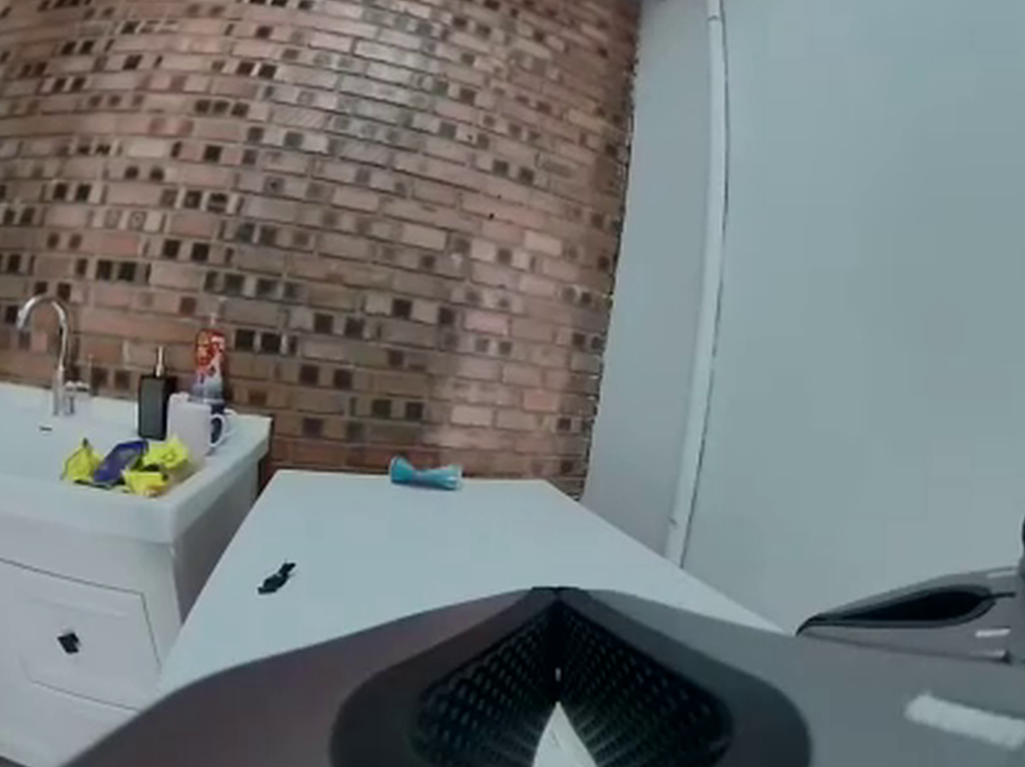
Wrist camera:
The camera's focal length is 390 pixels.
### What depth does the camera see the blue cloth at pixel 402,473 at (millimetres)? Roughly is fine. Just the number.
734

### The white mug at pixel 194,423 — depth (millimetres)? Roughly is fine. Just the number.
568

